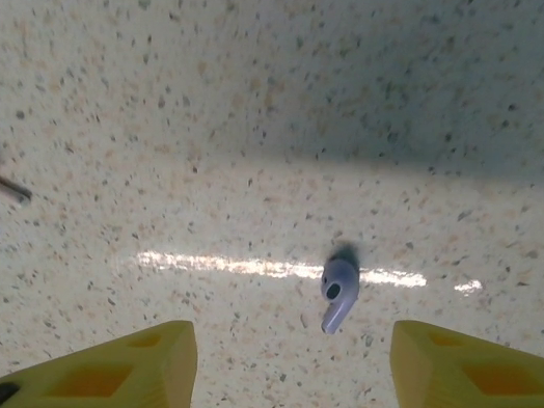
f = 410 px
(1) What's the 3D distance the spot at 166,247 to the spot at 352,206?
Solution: about 77 mm
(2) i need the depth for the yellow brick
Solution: This photo doesn't show any yellow brick.
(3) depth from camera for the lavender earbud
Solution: about 140 mm
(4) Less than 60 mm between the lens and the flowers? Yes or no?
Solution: I don't see the flowers anywhere in the frame.
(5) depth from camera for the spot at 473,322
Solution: about 148 mm
